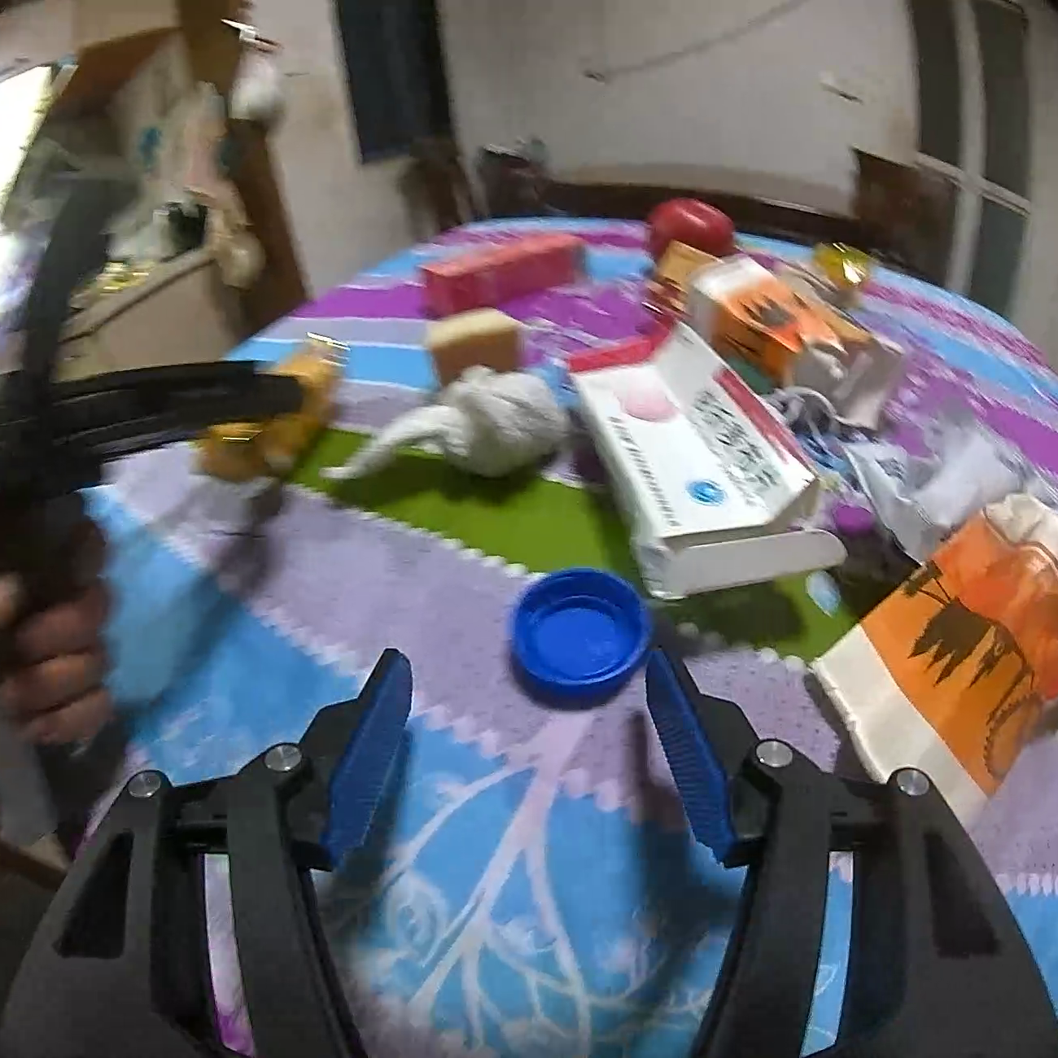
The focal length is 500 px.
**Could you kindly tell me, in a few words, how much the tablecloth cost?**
Sorry, the photo can't show that.

**distance camera the white medicine box at (706, 464)
[m]**
about 0.164 m

**Judging by the image, how wide do you think the blue bottle cap at (580, 640) is in m?**
about 0.043 m

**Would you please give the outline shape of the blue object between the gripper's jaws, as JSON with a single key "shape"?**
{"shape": "round"}

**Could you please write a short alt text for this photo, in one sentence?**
A black gripper with blue pads reaches toward a blue cap on a table cluttered with boxes and wrappers.

